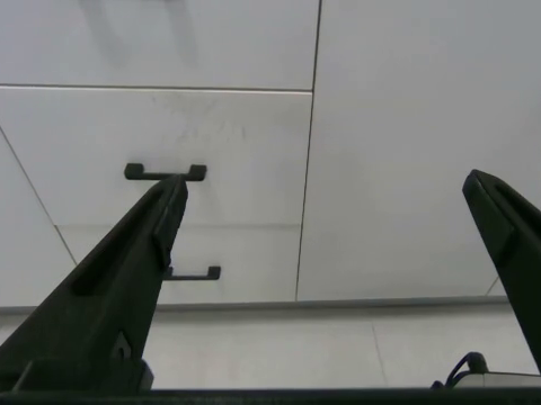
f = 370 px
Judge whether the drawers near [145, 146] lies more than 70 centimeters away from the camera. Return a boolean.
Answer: false
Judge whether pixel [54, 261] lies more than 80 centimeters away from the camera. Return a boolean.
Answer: false
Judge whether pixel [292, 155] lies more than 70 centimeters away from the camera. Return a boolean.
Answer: false
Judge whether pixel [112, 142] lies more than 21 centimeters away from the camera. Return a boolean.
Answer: true
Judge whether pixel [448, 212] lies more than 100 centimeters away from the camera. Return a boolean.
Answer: false
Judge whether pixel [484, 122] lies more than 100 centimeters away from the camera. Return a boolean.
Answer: false
